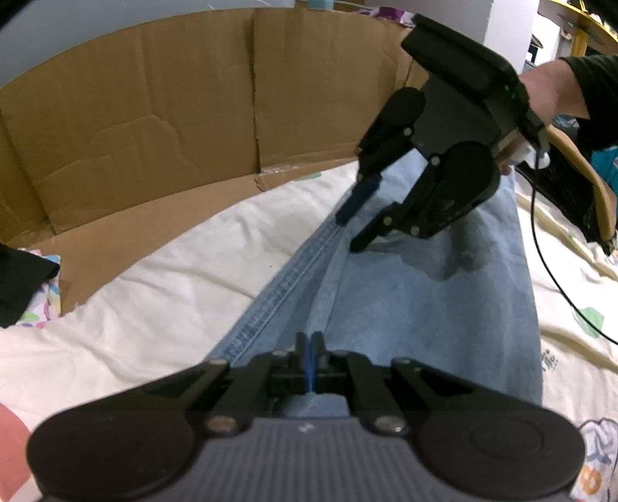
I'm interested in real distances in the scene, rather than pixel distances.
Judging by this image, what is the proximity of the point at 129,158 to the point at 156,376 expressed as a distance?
0.238 meters

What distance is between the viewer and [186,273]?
0.706 feet

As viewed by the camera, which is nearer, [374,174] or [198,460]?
[198,460]

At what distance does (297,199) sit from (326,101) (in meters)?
0.142

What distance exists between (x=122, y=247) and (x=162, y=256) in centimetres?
7.2

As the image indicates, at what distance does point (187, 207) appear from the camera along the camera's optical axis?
0.977 feet

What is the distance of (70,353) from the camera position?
0.155 metres

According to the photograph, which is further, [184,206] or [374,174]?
[184,206]

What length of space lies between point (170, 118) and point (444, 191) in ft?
0.887

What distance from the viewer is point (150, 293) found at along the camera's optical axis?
0.201m

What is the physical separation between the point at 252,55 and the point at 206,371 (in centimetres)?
29.7

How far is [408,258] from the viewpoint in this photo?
218 millimetres

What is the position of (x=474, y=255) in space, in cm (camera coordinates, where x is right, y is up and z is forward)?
(15.6, 1.9, 22.5)

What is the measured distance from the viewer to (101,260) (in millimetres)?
242

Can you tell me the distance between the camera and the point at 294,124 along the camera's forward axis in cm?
31.3

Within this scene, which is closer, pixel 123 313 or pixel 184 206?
pixel 123 313

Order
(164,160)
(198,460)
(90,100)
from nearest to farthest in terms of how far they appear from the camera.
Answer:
(198,460) → (90,100) → (164,160)

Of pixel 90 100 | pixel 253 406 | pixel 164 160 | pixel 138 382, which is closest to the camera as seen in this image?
pixel 253 406

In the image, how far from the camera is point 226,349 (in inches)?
6.48

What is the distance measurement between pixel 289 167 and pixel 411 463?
35.8 centimetres

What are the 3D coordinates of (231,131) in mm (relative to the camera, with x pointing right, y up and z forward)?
(-79, 165, 290)

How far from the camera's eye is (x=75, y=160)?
0.724ft

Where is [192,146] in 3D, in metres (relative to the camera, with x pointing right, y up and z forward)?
(-0.123, 0.147, 0.283)
